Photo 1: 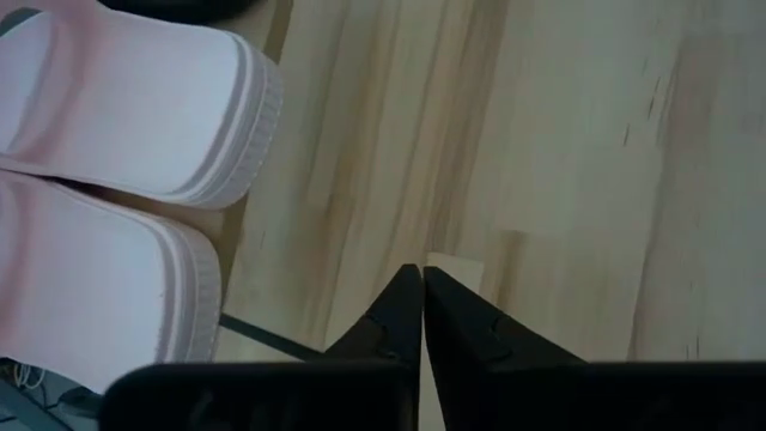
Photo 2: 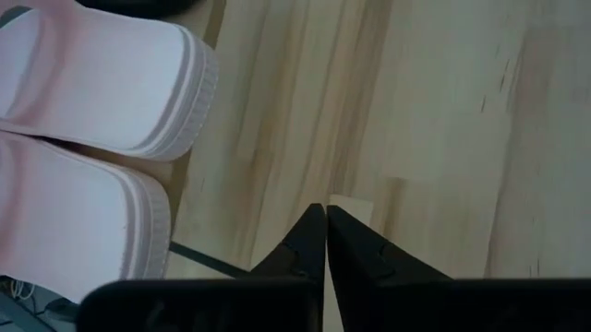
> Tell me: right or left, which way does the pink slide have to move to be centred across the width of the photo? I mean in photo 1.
right
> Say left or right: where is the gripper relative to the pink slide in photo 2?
right
